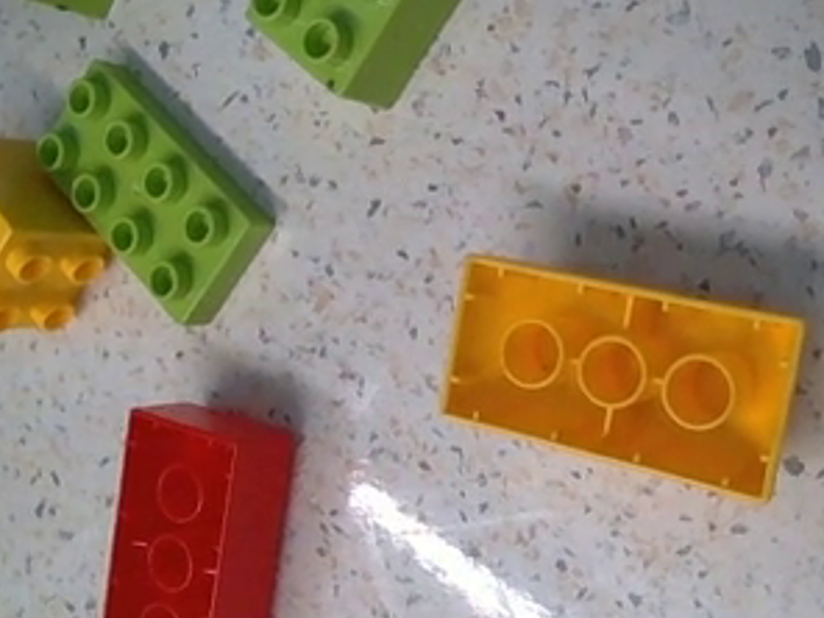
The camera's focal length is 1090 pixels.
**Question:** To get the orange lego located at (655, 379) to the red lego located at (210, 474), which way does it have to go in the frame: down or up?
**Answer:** down

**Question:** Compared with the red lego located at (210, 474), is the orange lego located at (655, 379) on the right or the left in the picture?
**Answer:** right

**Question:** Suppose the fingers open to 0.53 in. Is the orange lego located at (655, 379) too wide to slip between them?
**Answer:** yes

